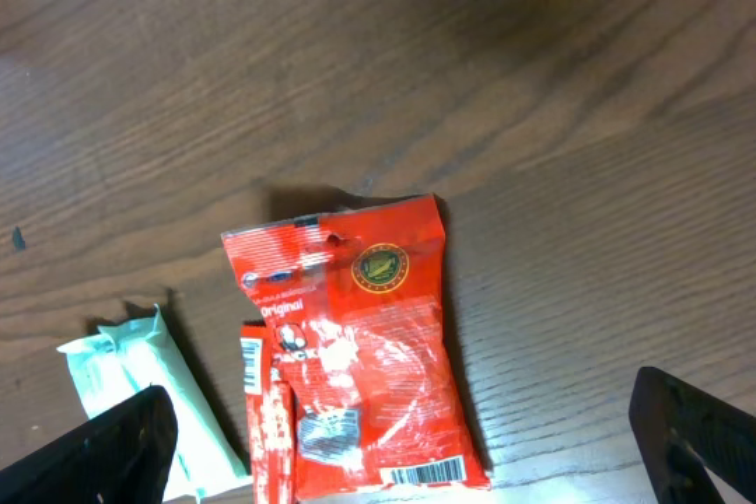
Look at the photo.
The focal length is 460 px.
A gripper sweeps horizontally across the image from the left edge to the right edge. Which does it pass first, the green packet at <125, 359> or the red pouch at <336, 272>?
The green packet.
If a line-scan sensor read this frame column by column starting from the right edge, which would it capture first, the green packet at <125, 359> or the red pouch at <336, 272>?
The red pouch.
